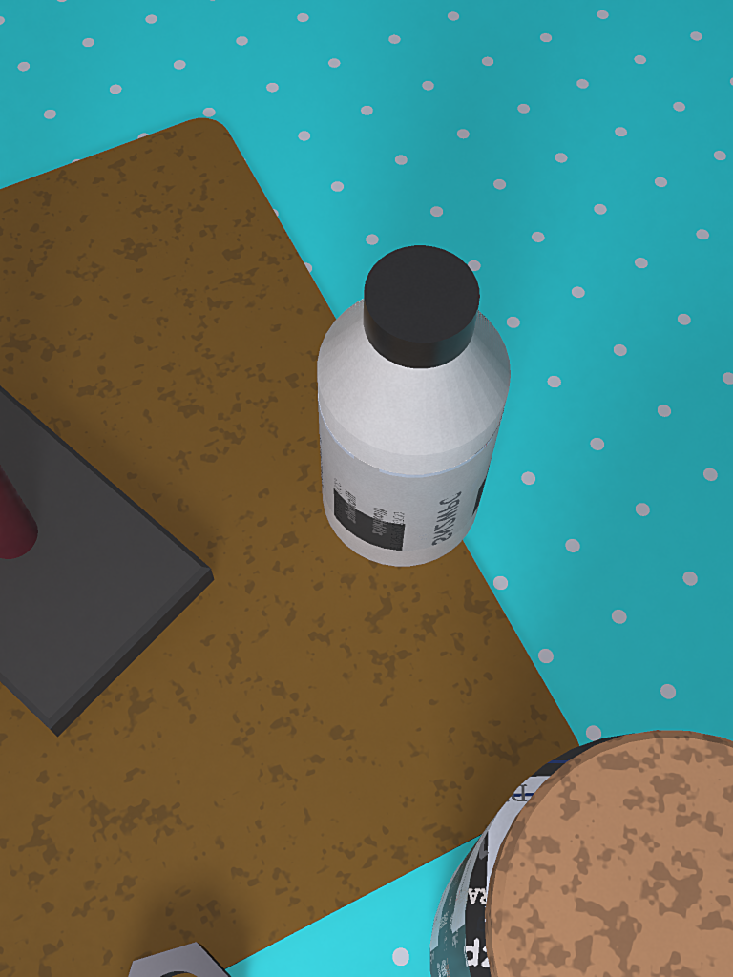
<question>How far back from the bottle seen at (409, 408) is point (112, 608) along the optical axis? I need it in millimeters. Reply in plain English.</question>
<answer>I'd say 64 mm.</answer>
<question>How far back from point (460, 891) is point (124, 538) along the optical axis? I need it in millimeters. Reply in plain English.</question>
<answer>I'd say 119 mm.</answer>
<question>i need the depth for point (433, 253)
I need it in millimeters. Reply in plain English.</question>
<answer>I'd say 306 mm.</answer>
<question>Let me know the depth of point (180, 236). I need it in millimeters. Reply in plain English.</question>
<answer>The depth is 459 mm.</answer>
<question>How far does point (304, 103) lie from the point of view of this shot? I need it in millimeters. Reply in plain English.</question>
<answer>It's roughly 492 mm from the lens.</answer>
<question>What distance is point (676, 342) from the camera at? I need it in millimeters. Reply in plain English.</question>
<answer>The depth is 446 mm.</answer>
